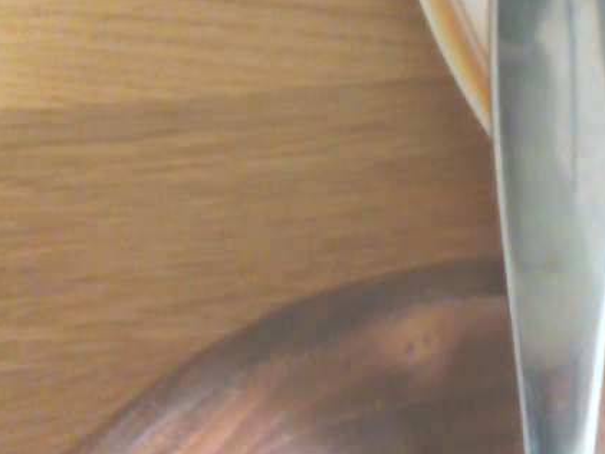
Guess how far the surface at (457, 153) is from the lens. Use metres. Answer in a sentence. The camera is separated from the surface at (457, 153) by 0.170m.
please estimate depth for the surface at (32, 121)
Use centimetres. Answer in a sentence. The camera sees the surface at (32, 121) at a depth of 16.7cm.
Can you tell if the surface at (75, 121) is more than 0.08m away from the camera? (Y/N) Y
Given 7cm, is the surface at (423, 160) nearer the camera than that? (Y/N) N
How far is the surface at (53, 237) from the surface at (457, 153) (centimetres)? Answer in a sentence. As the crow flies, the surface at (53, 237) to the surface at (457, 153) is 7.9cm.
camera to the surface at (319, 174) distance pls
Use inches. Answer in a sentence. Relative to the camera, the surface at (319, 174) sits at a depth of 6.6in.
